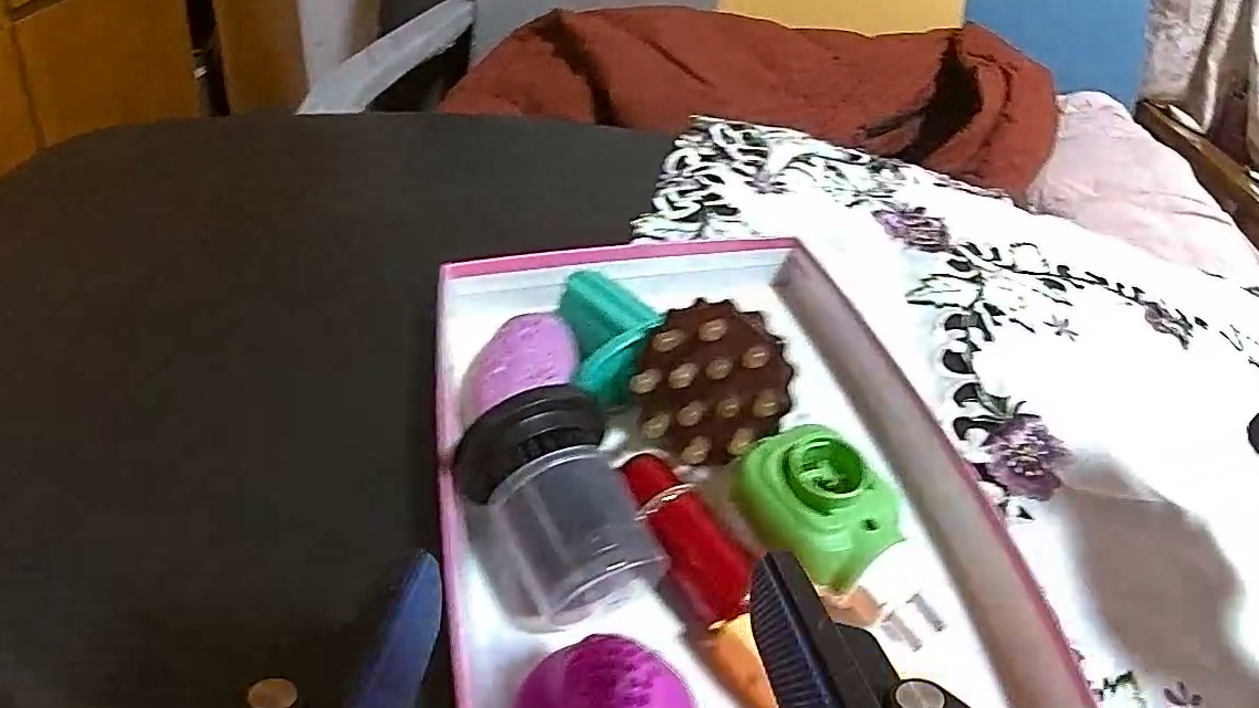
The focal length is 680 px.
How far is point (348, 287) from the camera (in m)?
0.36
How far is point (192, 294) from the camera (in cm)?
35.3
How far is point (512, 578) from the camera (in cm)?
23.1
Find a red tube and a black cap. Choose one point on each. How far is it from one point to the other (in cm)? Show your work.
Red tube: at (711, 566), depth ≈ 21.3 cm
Black cap: at (527, 426), depth ≈ 21.9 cm
Difference in the image plane ≈ 7.5 cm
Depth difference = 21.9 - 21.3 = 0.6 cm
Straight-line distance = √(difference in the image plane² + depth difference²) = √(7.5² + 0.6²) = 7.5 cm
